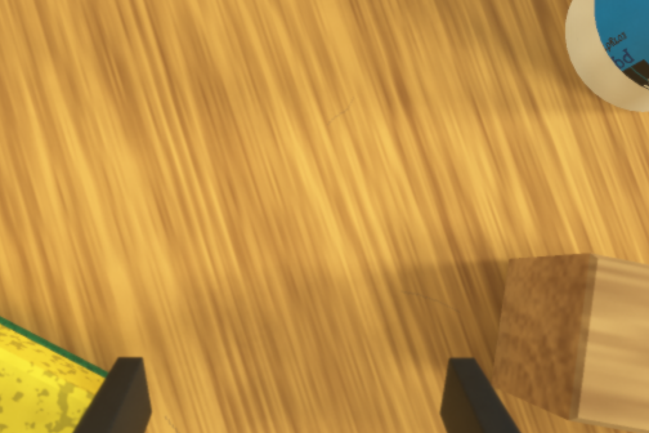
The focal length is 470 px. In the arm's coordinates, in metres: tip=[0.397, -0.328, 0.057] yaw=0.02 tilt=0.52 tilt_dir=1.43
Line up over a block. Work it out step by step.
Block: pixel (601, 343)
Going straight down, the gripper lands at: (282, 355)
Error right in the picture: about 0.081 m
Error up in the picture: about 0.009 m
Picture right, in the arm's axes = (cos(yaw), sin(yaw)) = (cos(0.02), sin(0.02)) = (1.000, 0.020)
Picture up, in the arm's axes = (-sin(yaw), cos(yaw)) = (-0.020, 1.000)
Move = error right * picture right + error up * picture up = 0.081 * (1.000, 0.020) + 0.009 * (-0.020, 1.000) = (0.081, 0.011) m
New position = tip + move = (0.397, -0.328) + (0.081, 0.011) = (0.478, -0.317) m
Length of the move = sqrt(0.081^2 + 0.011^2) = 0.082 m
Lined up already (within 0.02 m)? 0.082 >= 0.02, so no
